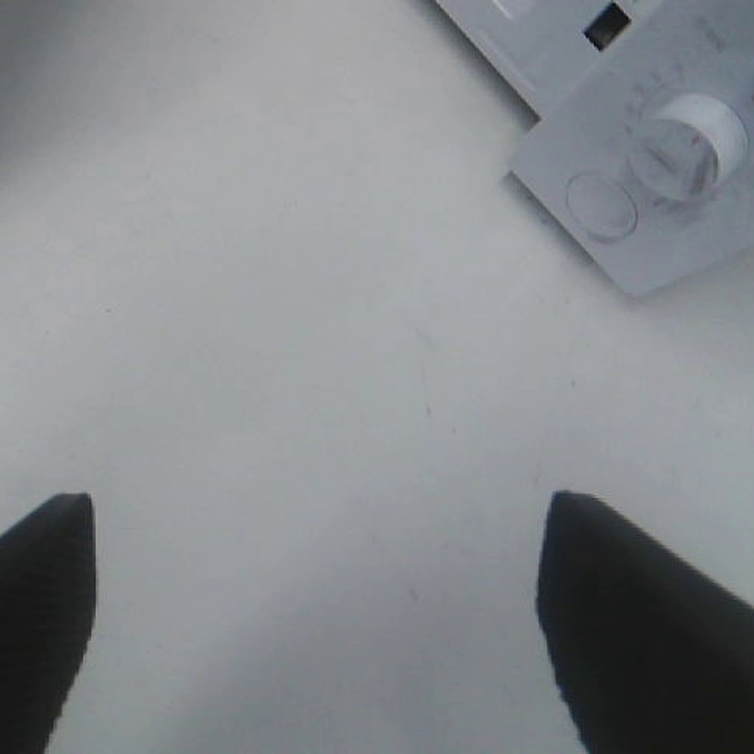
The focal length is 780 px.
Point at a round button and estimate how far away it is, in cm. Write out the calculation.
Location: (599, 203)
Edge pixels: (573, 178), (629, 234)
Size in the image = √((629 - 573)² + (234 - 178)²) = 79 px
True size ≈ 3.6 cm
Depth = focal length · true size / size in the image = 780 · 3.6 / 79 = 35.5 cm
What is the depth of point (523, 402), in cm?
37.6
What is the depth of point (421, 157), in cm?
39.9
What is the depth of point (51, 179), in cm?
35.2
